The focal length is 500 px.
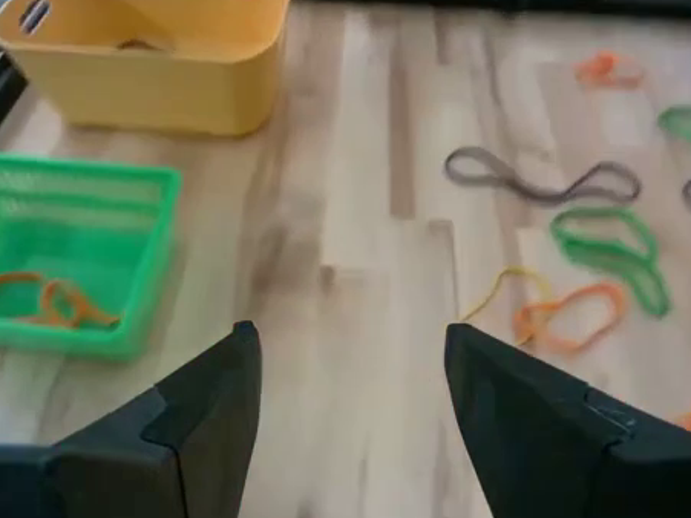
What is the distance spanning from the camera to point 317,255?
32.8 centimetres

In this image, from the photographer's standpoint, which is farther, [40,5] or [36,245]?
[40,5]

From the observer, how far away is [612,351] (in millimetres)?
302

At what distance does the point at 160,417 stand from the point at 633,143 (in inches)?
17.37

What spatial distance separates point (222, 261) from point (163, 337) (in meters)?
0.063

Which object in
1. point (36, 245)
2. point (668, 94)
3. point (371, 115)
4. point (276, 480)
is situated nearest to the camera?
point (276, 480)

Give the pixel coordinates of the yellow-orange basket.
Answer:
(146,46)

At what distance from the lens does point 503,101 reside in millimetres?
428

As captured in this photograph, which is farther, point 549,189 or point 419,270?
point 549,189

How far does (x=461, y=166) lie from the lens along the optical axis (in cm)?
38.3

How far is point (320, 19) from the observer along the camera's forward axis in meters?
0.486

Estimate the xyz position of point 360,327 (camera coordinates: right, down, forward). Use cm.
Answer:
(0.8, 4.1, 30.0)

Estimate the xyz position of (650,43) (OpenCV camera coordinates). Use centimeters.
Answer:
(28.9, -20.5, 48.8)

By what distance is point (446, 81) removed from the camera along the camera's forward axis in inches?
17.30

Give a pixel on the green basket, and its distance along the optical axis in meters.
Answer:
(2, 253), 0.308 meters

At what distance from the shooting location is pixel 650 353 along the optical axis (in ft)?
0.995

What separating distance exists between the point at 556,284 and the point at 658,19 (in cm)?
36.0

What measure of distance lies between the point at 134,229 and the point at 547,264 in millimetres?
274

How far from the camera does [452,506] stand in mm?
248
